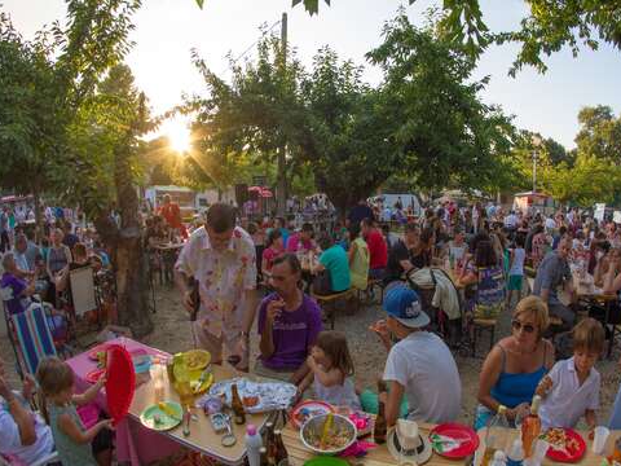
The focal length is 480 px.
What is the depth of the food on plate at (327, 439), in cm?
277.9
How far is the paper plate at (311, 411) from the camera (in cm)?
313.9
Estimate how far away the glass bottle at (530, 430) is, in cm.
257.6
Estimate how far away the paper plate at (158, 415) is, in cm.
318.0
